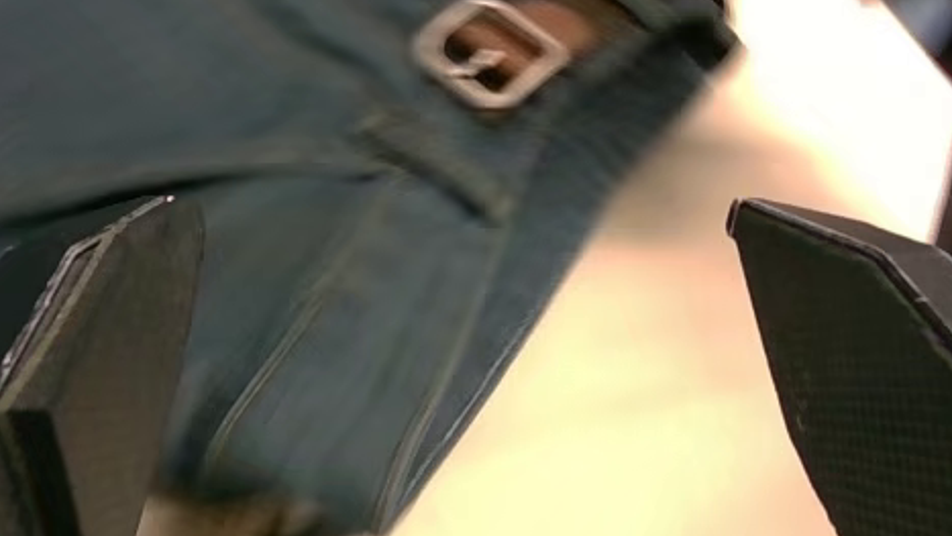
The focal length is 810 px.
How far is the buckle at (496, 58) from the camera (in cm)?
29.2
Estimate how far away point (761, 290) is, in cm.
9.6
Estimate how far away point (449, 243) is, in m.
0.24
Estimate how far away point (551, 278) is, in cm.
24.9
